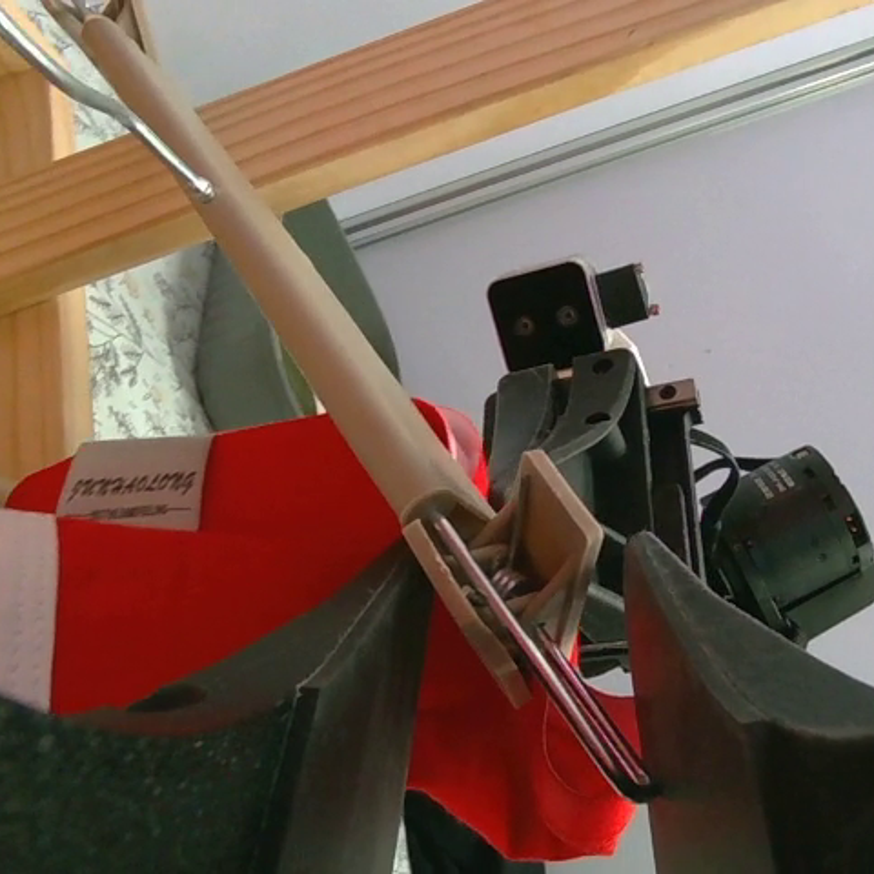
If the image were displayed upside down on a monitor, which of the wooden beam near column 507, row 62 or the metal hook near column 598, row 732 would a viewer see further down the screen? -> the wooden beam
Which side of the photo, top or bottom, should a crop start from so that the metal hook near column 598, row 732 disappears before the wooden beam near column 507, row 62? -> bottom
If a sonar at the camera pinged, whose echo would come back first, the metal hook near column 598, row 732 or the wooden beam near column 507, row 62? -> the metal hook
